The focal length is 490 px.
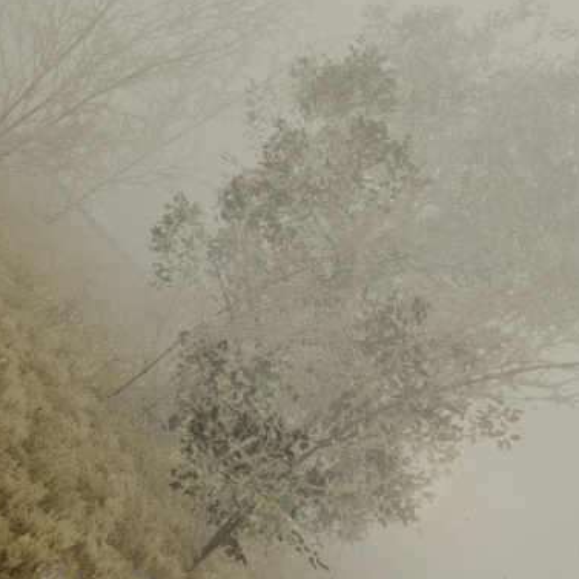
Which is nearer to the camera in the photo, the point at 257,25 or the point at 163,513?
the point at 163,513

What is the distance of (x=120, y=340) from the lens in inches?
649

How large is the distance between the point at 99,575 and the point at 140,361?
11.6 meters

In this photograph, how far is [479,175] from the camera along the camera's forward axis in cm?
1314

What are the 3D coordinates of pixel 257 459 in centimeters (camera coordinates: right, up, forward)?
(-66, -324, 947)

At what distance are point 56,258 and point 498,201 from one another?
14.9 m

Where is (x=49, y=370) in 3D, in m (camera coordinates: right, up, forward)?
(-4.90, -1.65, 9.70)

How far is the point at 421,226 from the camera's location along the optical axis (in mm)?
14663

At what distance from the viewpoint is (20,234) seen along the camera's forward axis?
47.0 ft

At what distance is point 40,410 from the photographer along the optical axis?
8193 millimetres

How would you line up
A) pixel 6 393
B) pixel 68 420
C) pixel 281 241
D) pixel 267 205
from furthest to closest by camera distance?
1. pixel 281 241
2. pixel 267 205
3. pixel 68 420
4. pixel 6 393

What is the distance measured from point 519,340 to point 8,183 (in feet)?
57.6

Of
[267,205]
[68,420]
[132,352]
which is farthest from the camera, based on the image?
[132,352]

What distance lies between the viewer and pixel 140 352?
19056 millimetres

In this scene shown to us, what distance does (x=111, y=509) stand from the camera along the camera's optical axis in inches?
329

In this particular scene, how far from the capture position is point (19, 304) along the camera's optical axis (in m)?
11.1

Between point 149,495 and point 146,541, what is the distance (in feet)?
6.55

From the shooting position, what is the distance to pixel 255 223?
1236 cm

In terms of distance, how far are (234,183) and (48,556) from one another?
24.6 feet

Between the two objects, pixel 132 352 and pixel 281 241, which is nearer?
pixel 281 241

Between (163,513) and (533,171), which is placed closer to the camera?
(163,513)

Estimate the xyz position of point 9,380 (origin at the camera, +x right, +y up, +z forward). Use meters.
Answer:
(-4.59, -1.47, 7.75)

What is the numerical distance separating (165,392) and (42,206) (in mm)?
13893
